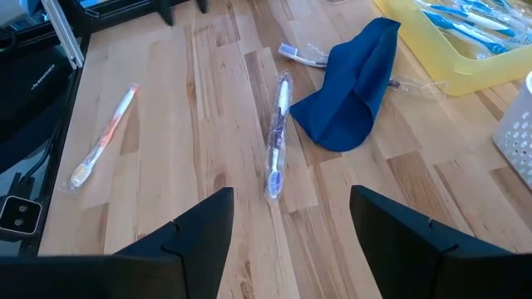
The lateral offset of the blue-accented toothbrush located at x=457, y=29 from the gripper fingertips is 22.9 cm right.
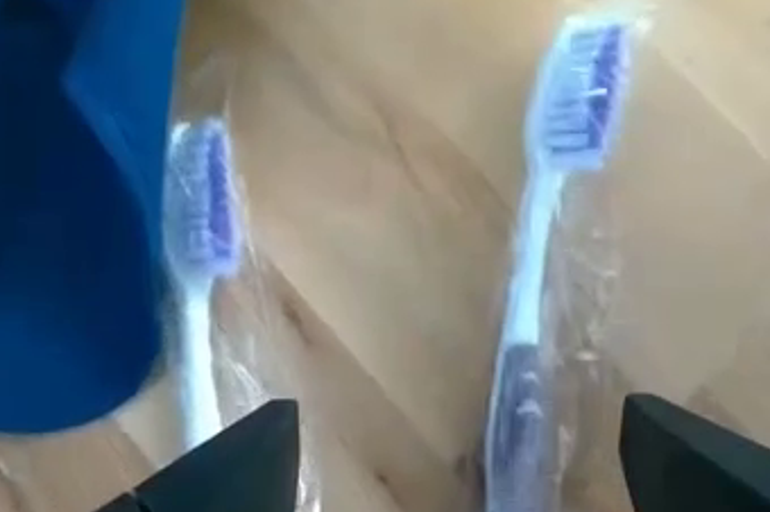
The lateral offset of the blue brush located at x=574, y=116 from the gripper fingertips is 2.3 cm right.
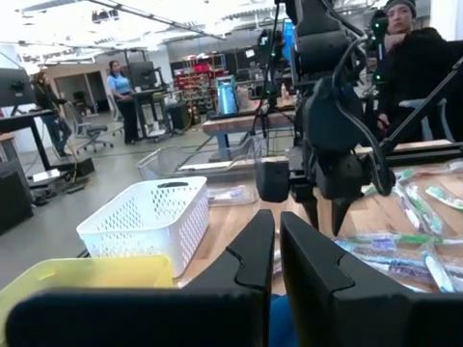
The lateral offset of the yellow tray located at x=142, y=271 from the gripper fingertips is 14.2 cm left.
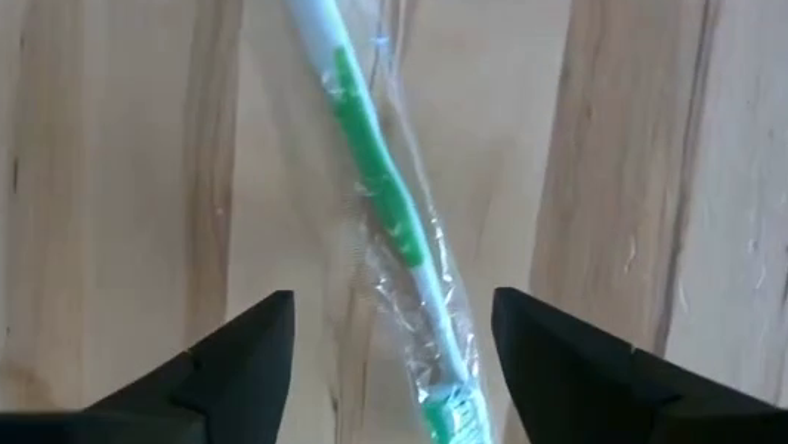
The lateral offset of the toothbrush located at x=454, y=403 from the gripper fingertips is 1.7 cm right.
